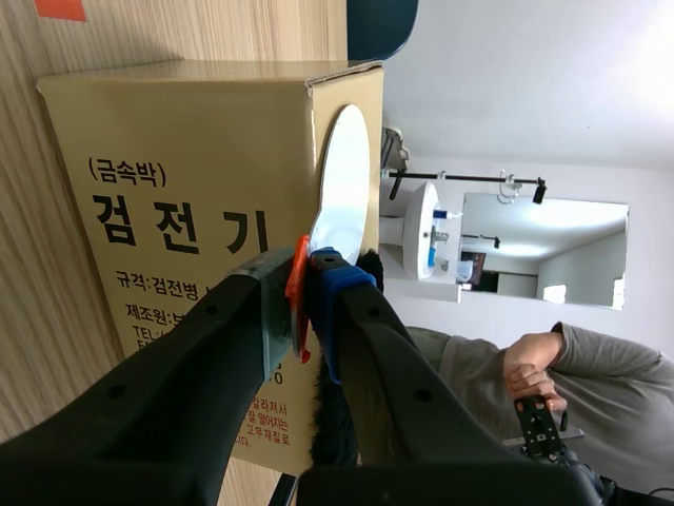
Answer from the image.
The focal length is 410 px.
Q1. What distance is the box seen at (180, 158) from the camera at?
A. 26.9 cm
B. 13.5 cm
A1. B

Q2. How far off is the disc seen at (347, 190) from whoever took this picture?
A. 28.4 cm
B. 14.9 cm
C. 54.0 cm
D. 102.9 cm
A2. B

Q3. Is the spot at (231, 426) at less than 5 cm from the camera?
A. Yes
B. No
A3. B

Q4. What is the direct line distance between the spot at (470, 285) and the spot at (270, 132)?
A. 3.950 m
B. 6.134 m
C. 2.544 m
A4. C

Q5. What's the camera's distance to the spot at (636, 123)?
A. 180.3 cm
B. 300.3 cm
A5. A

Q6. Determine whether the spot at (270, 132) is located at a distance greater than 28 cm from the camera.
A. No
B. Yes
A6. A

